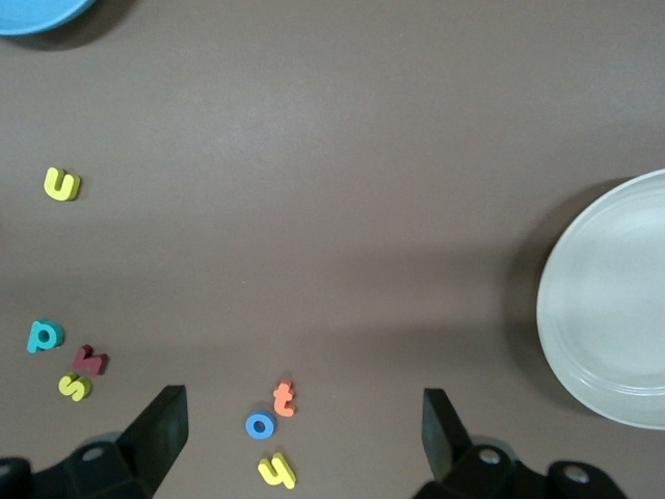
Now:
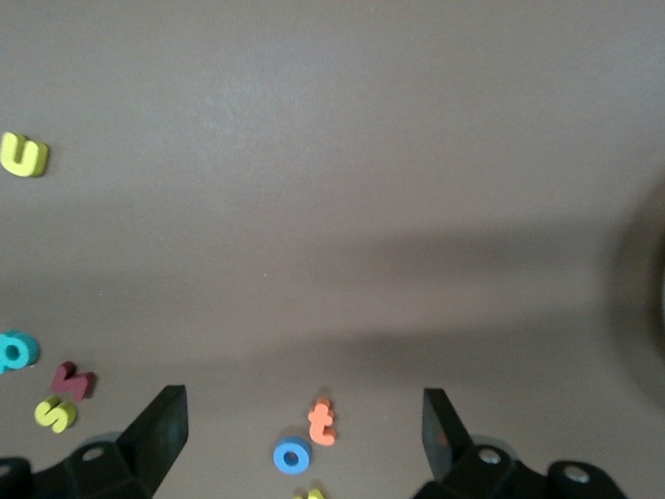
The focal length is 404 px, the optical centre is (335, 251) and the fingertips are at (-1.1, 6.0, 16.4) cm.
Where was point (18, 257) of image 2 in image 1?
[52, 262]
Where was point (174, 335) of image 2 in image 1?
[171, 327]
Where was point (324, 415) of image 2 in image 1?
[286, 393]
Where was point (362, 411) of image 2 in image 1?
[316, 390]
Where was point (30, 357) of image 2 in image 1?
[57, 340]
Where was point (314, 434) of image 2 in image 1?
[277, 407]
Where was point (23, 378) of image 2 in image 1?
[51, 357]
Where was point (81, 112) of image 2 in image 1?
[107, 153]
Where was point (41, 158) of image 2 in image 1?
[75, 187]
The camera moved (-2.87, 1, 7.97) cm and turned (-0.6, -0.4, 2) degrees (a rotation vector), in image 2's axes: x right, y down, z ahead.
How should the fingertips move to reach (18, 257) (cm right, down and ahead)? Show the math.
Match in image 1: (52, 262)
Lens distortion: small
Corrected for the turn = (52, 262) rotated by (0.6, 0.4, -2) degrees = (57, 267)
Parallax in x = 57 - 18 = 39 px
Pixels from centre = 57 - 335 = -278 px
Depth = (focal length * move right - pixels from centre * move ahead) / parallax = (404 * (-2.87) - (-278) * 7.97) / 39 = (-1159.48 - (-2215.66)) / 39 = 1056.18 / 39 = 27.1 cm
Right of the camera ~ -21.6 cm
Down from the camera ~ 0.4 cm
Offset = (right, down, depth) - fingertips = (-21.6, 0.4, 27.1) - (-1.1, 6.0, 16.4) = (-20.5, -5.6, 10.7) cm
Between the fingers? no
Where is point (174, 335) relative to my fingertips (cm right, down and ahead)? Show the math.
Match in image 1: (171, 327)
Lens distortion: small
Corrected for the turn = (171, 327) rotated by (0.6, 0.4, -2) degrees = (177, 328)
Parallax in y = 328 - 335 = -7 px, too small to triangulate
Estimated depth ~ 27.7 cm
Right of the camera = (x - centre x) * depth / focal length = (174 - 335) * 27.7 / 404 = -11.0 cm
Down from the camera = (y - centre y) * depth / focal length = (335 - 251) * 27.7 / 404 = 5.8 cm
Offset = (right, down, depth) - fingertips = (-11.0, 5.8, 27.7) - (-1.1, 6.0, 16.4) = (-9.9, -0.2, 11.3) cm
Between the fingers? no
